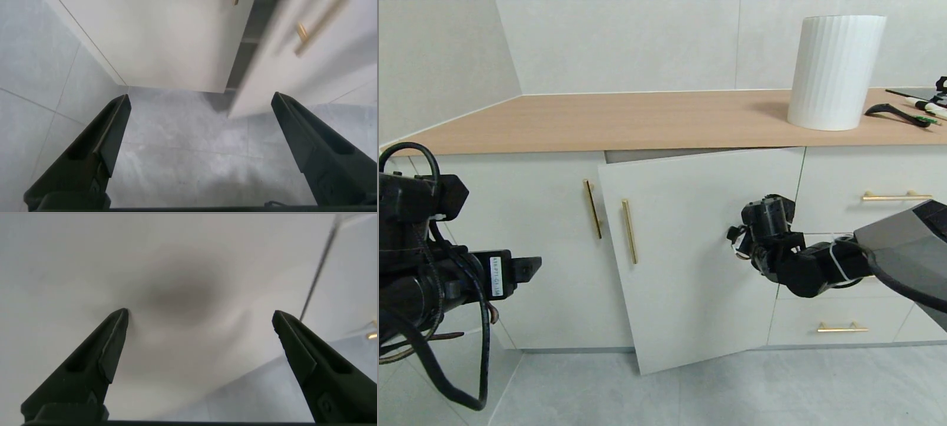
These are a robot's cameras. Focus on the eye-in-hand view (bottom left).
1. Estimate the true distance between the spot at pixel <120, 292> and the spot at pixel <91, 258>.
3.5 cm
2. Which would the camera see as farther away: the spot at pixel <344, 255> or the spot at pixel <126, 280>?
The spot at pixel <344, 255>
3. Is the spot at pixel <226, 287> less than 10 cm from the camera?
Nope
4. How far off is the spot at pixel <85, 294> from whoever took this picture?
15.3 cm
